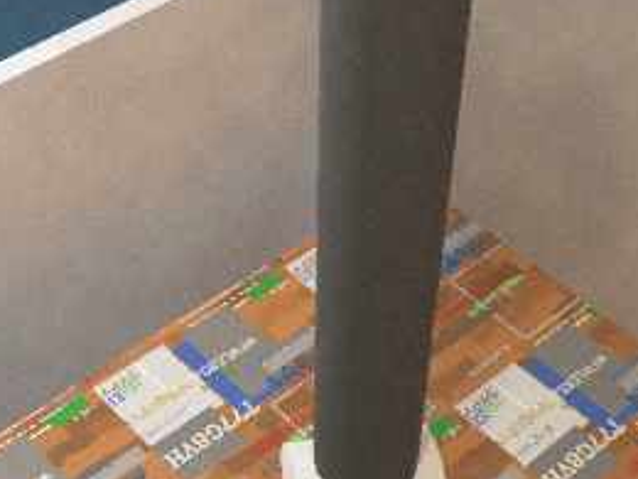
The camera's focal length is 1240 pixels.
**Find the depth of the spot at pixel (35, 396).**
110.2 cm

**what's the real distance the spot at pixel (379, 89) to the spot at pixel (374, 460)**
22.4 cm

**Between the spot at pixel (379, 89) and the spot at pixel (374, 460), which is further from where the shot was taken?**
The spot at pixel (374, 460)

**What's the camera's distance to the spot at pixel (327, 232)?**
53.9 cm

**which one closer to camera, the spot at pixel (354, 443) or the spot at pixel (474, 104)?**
The spot at pixel (354, 443)

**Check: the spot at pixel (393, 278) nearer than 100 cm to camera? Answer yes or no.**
Yes

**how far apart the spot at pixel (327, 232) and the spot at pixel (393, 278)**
3.5 cm

